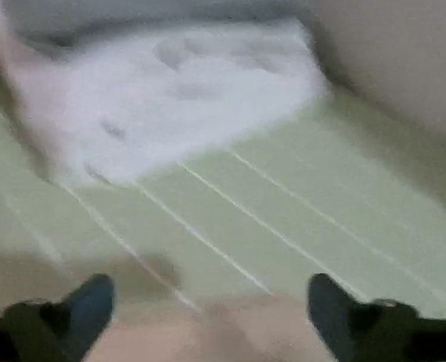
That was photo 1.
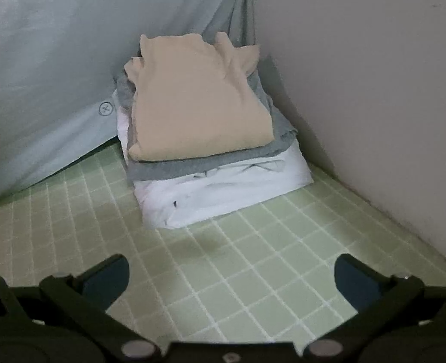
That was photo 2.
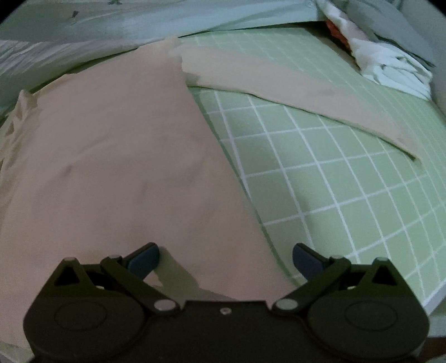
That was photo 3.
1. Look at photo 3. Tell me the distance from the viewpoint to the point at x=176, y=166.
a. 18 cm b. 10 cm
a
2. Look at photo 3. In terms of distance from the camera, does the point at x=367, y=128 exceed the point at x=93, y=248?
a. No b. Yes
b
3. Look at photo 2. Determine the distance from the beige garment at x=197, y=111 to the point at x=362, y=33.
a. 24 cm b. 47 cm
a
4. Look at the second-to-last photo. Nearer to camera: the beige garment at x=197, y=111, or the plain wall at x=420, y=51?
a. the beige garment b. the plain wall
b
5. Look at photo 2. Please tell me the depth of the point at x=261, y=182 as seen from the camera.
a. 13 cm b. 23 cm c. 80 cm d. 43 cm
d
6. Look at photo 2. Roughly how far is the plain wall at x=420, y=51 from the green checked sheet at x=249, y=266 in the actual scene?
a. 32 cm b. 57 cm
a
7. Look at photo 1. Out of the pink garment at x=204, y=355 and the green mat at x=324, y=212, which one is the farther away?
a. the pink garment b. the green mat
b
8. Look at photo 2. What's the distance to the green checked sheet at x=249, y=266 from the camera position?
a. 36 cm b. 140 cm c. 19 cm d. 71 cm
a
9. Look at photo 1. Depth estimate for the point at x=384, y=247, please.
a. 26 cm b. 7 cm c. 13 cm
a
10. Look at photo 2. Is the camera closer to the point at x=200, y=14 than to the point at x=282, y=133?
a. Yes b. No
b
